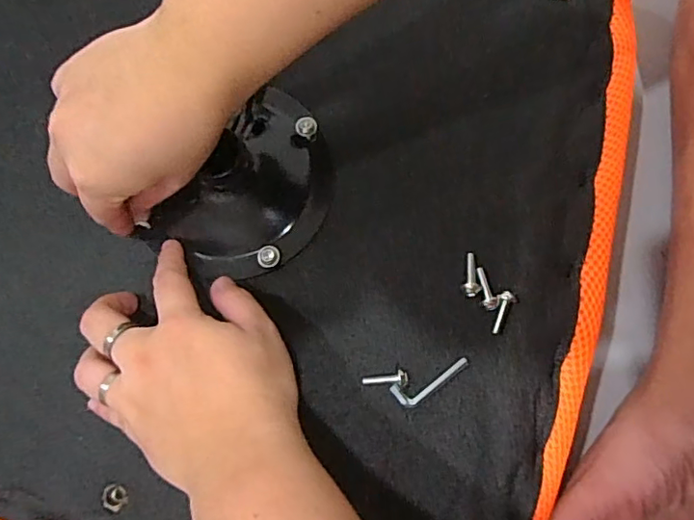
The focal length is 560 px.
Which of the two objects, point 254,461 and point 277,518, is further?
point 254,461

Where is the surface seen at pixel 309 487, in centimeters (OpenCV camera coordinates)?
(-1.4, 8.4, 20.4)

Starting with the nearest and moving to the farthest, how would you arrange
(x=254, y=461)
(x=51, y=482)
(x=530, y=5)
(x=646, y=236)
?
1. (x=254, y=461)
2. (x=51, y=482)
3. (x=530, y=5)
4. (x=646, y=236)

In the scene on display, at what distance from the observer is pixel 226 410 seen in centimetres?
23.2

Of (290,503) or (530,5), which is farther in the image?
(530,5)

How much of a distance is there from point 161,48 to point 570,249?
0.245 metres

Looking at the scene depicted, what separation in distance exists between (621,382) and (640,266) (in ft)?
0.286

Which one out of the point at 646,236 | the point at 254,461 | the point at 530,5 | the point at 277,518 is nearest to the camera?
the point at 277,518

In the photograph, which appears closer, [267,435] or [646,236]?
[267,435]

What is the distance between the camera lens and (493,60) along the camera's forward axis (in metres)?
0.363

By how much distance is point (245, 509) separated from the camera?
19.5cm

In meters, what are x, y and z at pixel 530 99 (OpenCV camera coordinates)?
(0.117, -0.102, 0.356)

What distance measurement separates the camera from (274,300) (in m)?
0.328

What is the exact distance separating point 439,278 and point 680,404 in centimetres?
15.6

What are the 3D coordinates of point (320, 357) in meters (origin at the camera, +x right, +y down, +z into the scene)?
(-0.015, 0.056, 0.321)

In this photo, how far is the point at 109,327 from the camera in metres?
0.274

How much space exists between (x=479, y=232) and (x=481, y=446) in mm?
122

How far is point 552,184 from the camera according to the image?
0.341m

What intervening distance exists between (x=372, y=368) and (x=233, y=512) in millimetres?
136

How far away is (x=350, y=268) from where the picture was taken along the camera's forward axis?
33.3 cm

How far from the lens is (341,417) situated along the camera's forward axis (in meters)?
0.310

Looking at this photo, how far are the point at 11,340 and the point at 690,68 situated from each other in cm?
45.5

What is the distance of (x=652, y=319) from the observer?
38.1cm
